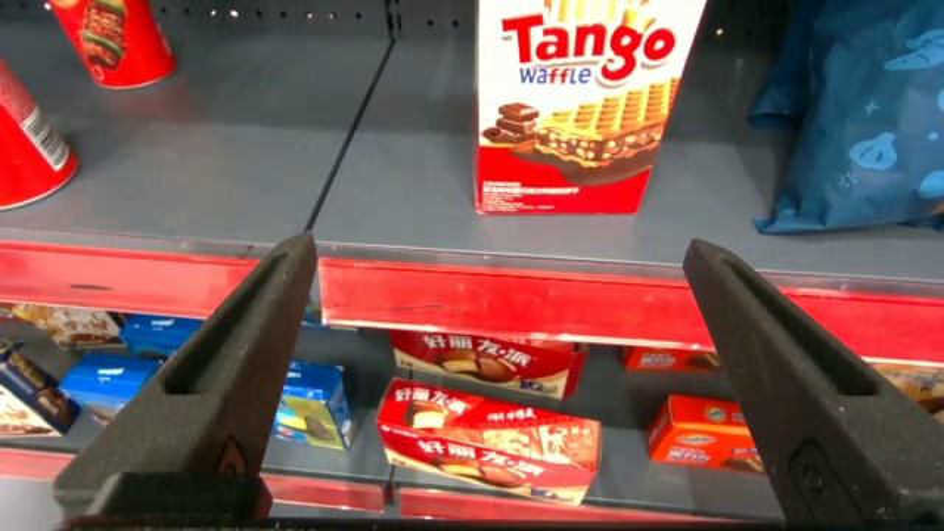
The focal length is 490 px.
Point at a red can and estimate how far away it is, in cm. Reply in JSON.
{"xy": [112, 30], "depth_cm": 39.4}
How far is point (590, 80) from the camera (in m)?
0.237
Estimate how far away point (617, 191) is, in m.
0.289
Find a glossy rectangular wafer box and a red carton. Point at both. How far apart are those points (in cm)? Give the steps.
Glossy rectangular wafer box: at (525, 366), depth ≈ 62.0 cm
Red carton: at (516, 449), depth ≈ 50.6 cm
Difference across the image ≈ 6.7 cm
Depth difference = 62.0 - 50.6 = 11.4 cm
Total distance = √(difference across the image² + depth difference²) = √(6.7² + 11.4²) = 13.2 cm
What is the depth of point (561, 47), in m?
0.226
